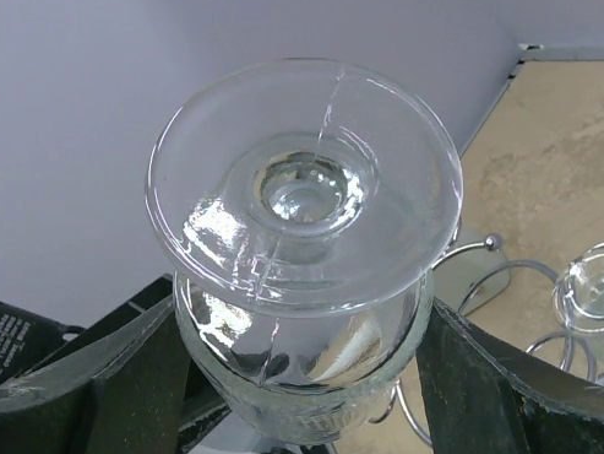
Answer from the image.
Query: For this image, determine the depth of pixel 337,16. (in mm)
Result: Depth: 774 mm.
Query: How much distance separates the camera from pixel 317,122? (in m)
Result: 0.093 m or so.
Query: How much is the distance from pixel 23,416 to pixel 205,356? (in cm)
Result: Just about 4.7 cm.
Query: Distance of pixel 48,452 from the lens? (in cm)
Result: I'd estimate 7.0 cm.
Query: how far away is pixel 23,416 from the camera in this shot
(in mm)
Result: Around 65 mm.
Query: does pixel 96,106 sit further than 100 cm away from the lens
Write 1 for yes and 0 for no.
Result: 0
